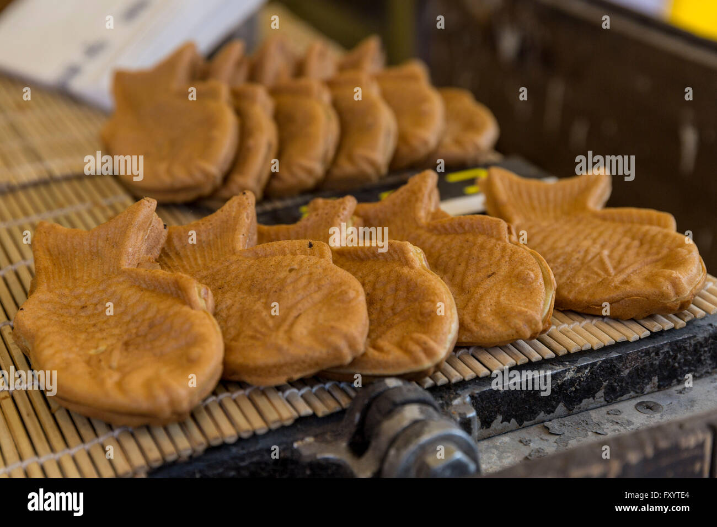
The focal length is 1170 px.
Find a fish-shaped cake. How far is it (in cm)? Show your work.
Position in the image: (118, 322)
Endpoints: (43, 221), (185, 417)
Size in the image = sqrt((185 - 43)^2 + (417 - 221)^2) = 242 px
True size ≈ 12.5 cm
Depth = focal length * true size / size in the image = 1170 * 12.5 / 242 = 60.4 cm
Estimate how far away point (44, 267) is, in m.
0.655
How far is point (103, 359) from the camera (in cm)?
58.8
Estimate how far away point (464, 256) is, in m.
0.667
